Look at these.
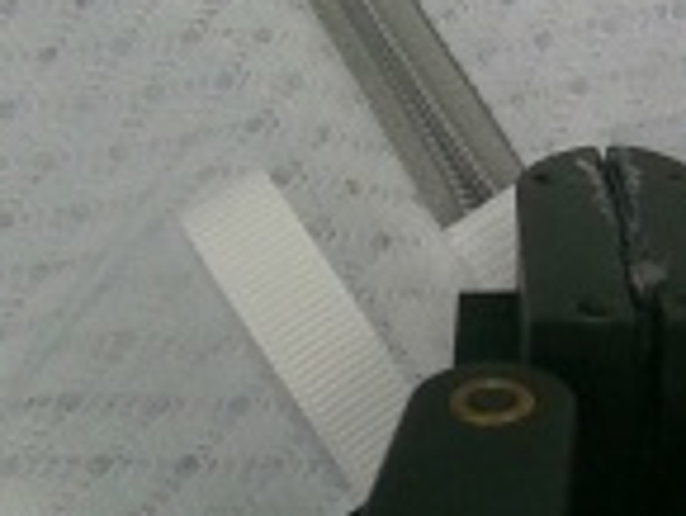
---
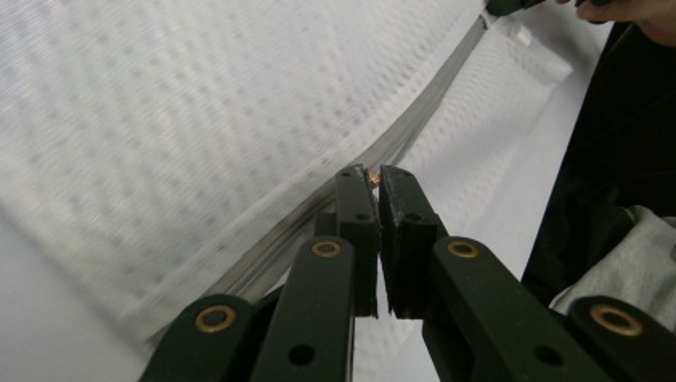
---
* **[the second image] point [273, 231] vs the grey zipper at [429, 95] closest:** point [273, 231]
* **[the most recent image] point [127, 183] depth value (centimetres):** 10.3
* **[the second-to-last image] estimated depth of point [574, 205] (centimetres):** 8.7
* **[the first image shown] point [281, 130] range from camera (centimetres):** 11.2
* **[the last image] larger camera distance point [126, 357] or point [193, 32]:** point [193, 32]
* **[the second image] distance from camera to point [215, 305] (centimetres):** 6.1
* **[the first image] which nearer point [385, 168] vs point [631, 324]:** point [631, 324]
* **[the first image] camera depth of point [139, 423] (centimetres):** 10.1
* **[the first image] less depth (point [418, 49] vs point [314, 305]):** point [314, 305]
